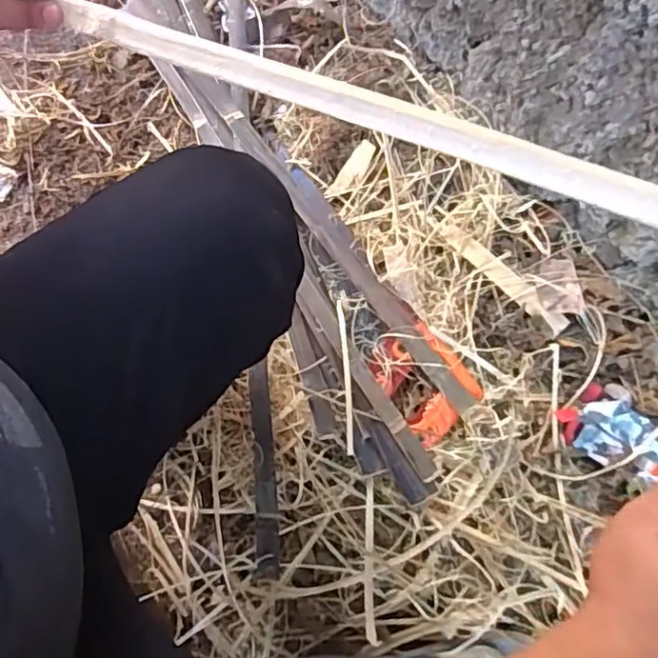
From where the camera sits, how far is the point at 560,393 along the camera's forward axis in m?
0.77

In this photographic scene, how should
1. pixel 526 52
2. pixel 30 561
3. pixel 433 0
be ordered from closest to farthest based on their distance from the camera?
pixel 30 561, pixel 526 52, pixel 433 0

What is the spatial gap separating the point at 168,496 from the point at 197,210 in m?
0.46

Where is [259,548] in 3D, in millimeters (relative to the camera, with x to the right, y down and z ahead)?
(-85, 242, 695)

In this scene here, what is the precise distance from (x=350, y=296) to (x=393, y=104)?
0.40m

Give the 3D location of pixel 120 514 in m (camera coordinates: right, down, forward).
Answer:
(-0.167, 0.145, 0.463)

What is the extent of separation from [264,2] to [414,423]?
29.53 inches

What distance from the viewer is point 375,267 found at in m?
0.80

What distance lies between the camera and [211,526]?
774 millimetres

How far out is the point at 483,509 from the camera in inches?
28.88

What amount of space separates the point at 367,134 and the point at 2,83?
2.226 ft

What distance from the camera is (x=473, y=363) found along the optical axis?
30.10 inches

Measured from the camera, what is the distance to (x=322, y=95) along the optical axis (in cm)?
38.6

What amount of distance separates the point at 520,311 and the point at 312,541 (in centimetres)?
37.7

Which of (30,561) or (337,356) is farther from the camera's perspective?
(337,356)

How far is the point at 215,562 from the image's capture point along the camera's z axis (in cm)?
74.1

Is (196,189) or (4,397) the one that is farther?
(196,189)

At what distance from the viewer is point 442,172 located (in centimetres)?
78.4

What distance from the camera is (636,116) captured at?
2.148 ft

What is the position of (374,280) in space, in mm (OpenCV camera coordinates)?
(52, -65, 748)

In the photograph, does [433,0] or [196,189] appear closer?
[196,189]

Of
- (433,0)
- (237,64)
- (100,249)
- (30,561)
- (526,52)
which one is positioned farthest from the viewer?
(433,0)

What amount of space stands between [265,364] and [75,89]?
62.3 centimetres
